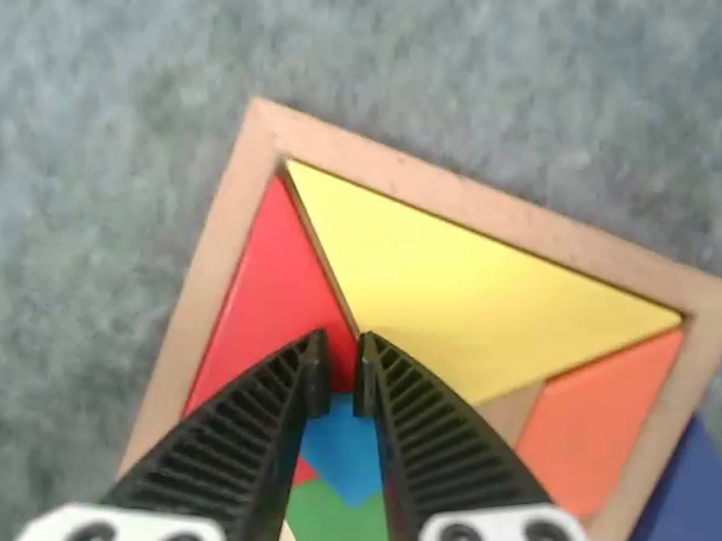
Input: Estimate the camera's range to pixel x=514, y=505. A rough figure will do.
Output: 8 centimetres
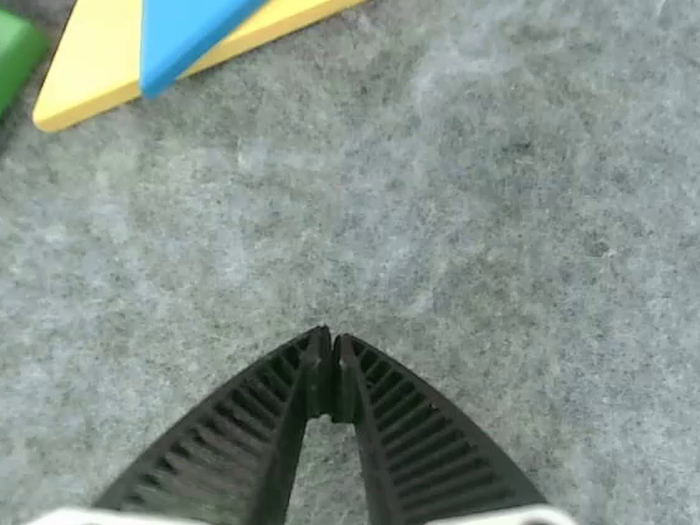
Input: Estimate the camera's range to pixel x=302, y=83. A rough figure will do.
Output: 13 centimetres
